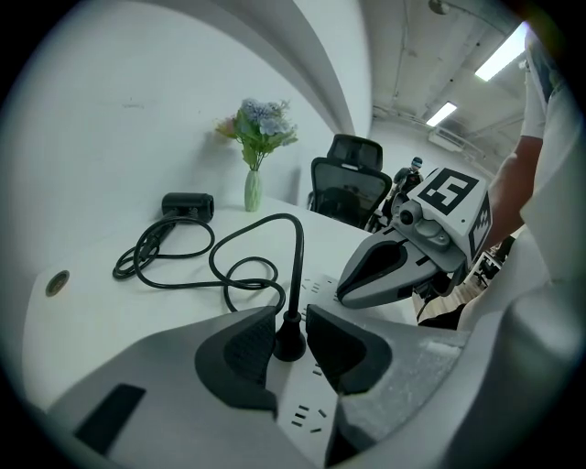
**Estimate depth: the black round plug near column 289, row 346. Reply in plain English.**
The black round plug near column 289, row 346 sits 9.4 centimeters from the camera.

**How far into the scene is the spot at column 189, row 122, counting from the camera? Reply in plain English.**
The spot at column 189, row 122 sits 26.3 centimeters from the camera.

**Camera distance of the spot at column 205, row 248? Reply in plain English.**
The distance between the lens and the spot at column 205, row 248 is 22.3 centimeters.

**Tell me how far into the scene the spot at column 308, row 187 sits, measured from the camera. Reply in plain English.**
The distance from the camera to the spot at column 308, row 187 is 118.9 centimeters.

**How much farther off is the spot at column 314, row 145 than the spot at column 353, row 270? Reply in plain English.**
The additional distance from the camera to the spot at column 314, row 145, beyond the spot at column 353, row 270, is 85.0 centimeters.

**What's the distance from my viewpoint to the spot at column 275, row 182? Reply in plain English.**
Seen from the camera, the spot at column 275, row 182 lies at a depth of 74.9 centimeters.

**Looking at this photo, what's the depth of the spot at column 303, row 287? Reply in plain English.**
The spot at column 303, row 287 sits 16.7 centimeters from the camera.

